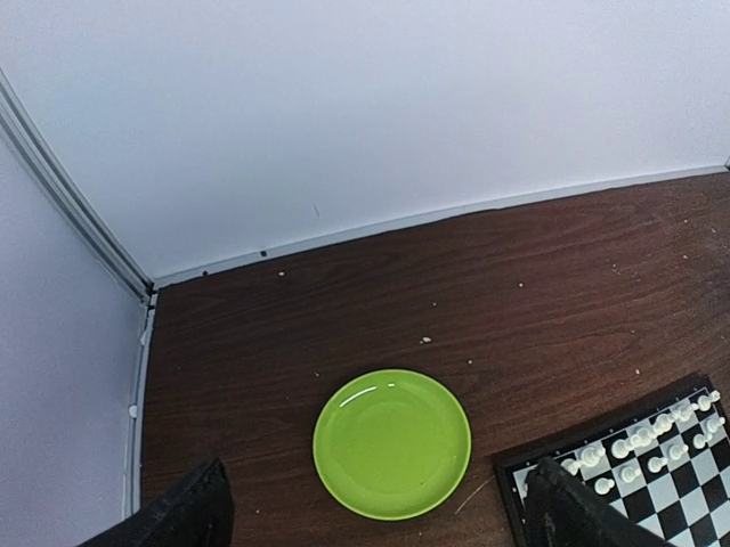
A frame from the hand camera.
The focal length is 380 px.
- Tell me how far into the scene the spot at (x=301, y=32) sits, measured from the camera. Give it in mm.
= 330
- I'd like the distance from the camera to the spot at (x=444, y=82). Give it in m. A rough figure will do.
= 0.40
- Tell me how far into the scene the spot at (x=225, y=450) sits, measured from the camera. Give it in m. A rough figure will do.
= 0.37
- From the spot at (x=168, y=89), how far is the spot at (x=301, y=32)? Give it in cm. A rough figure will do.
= 16
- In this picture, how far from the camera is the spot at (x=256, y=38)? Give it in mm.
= 325
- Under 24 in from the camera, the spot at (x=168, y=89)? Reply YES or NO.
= YES
